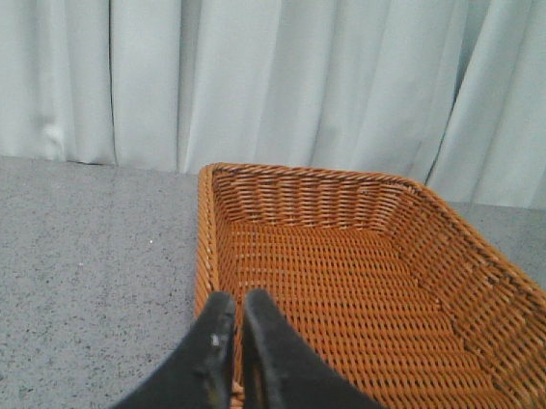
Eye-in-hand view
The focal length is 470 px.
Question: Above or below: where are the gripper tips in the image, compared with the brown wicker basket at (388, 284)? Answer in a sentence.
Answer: In the image, the gripper tips are below the brown wicker basket at (388, 284).

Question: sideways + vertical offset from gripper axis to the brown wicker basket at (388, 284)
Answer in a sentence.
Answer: It's 138 millimeters right and 137 millimeters down in the gripper's frame.

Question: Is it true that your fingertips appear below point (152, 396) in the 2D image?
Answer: No.

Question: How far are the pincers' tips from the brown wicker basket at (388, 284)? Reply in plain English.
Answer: Distance from the fingertips to the brown wicker basket: 337 millimeters.

